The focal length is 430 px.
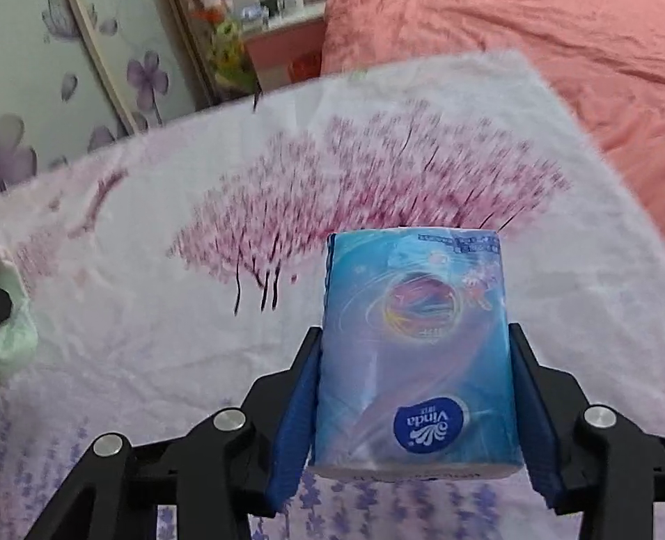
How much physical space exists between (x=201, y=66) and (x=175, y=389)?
7.673 ft

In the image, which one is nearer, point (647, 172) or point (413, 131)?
point (413, 131)

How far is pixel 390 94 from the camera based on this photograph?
34.9 centimetres

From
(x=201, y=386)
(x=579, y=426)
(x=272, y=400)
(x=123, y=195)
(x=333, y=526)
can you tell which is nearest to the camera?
(x=579, y=426)

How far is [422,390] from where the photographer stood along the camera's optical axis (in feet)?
0.314

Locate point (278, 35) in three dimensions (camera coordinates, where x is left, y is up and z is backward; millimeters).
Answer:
(282, 1037, -1721)

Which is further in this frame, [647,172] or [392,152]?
[647,172]

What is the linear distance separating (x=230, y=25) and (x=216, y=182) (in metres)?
1.939

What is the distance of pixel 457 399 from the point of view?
0.093 meters

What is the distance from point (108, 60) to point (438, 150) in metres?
1.657

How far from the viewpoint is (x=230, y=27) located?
184.8 cm

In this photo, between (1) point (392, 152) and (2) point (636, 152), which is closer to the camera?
(1) point (392, 152)

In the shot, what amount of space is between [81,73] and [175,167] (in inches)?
53.55

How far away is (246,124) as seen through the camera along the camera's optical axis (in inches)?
15.21

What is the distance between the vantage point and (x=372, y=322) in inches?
4.18

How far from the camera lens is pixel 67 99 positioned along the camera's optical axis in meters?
1.218

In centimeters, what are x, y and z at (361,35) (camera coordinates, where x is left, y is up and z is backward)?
(-6.7, 73.6, -121.0)

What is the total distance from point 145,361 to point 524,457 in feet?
0.669

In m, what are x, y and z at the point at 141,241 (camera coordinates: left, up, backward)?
(0.145, 0.018, -0.302)

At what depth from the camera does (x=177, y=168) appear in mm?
365

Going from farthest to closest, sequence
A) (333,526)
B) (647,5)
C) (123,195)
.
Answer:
(647,5) → (123,195) → (333,526)

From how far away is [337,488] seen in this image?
0.152 meters

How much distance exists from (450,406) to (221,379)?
0.453 ft
